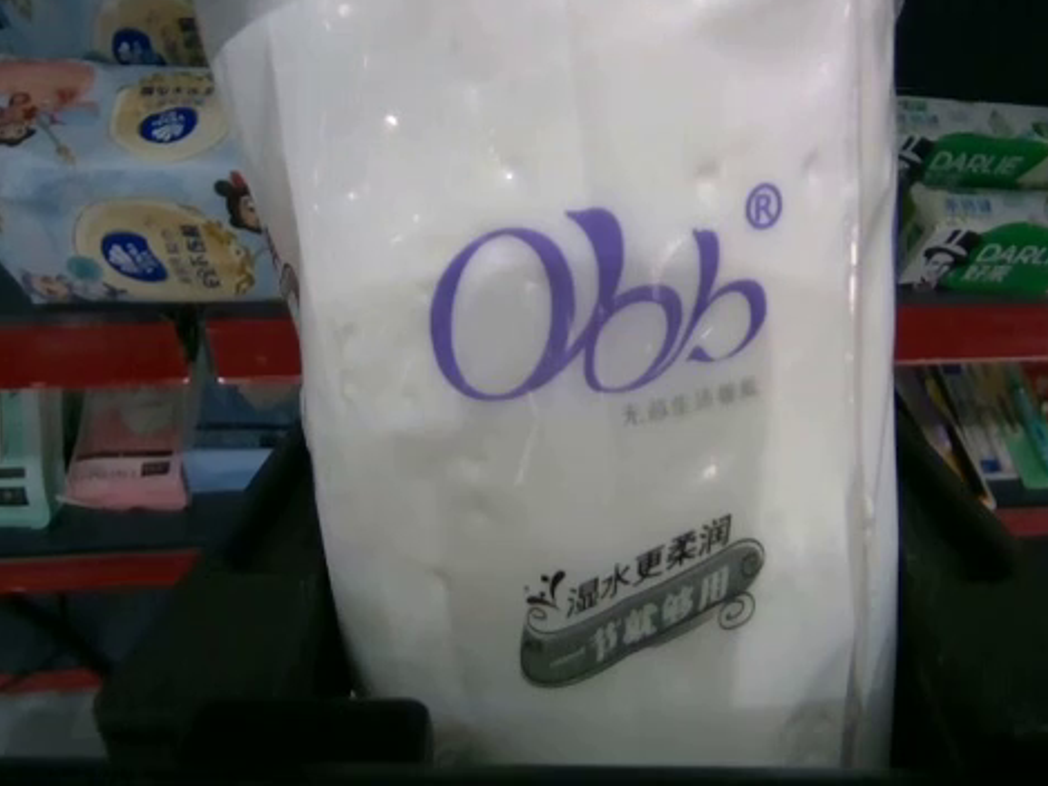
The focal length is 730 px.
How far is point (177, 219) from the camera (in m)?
0.325
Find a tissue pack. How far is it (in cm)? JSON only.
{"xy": [77, 157], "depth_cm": 30.4}
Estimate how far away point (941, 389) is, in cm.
85.1
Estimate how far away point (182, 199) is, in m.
0.315
